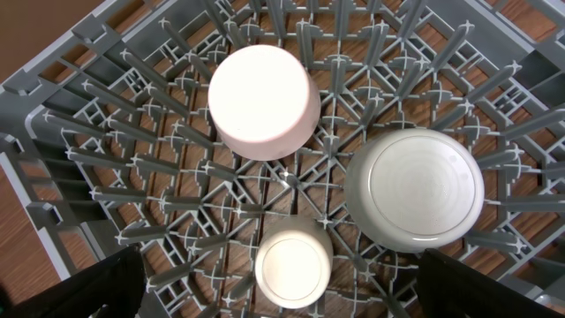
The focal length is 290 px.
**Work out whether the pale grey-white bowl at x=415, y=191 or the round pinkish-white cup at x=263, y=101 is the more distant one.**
round pinkish-white cup

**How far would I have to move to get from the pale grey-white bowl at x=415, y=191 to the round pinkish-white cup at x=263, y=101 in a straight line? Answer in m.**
0.152

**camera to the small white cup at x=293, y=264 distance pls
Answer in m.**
0.215

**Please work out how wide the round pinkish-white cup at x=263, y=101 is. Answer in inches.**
4.0

